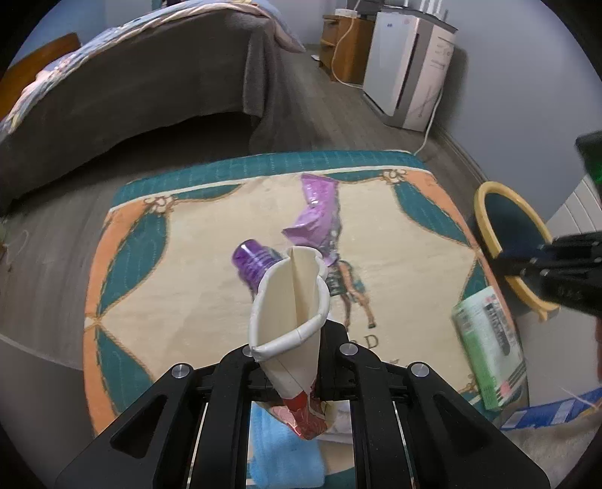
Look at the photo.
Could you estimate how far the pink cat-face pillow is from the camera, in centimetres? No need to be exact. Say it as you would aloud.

not in the image

Point to the white appliance.

(409, 63)

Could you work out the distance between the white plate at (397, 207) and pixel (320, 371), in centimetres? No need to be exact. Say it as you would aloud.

not in the image

